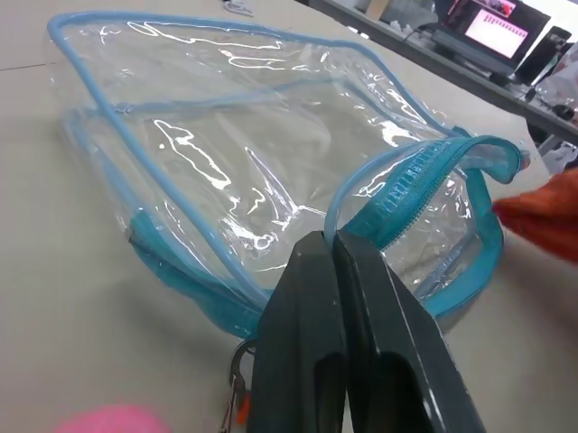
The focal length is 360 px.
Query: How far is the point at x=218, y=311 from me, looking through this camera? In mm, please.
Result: 114
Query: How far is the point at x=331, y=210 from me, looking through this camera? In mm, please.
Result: 102
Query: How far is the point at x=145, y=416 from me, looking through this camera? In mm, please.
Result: 99
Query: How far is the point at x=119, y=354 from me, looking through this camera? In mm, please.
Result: 108
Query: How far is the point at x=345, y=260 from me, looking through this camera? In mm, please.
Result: 76
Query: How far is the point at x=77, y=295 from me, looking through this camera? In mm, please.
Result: 116
